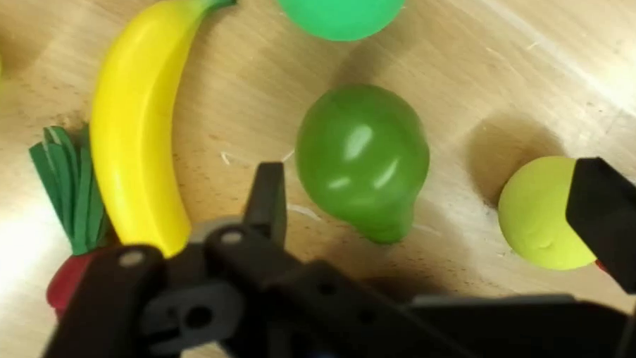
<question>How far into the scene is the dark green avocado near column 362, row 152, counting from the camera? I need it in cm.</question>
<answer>22 cm</answer>
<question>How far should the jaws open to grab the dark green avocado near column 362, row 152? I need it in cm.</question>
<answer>6 cm</answer>
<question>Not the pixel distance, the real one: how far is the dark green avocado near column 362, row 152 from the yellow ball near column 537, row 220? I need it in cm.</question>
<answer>10 cm</answer>
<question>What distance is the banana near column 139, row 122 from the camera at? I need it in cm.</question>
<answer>24 cm</answer>
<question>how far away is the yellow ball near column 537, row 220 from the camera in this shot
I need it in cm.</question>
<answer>25 cm</answer>
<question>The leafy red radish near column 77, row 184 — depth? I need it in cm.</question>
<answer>27 cm</answer>
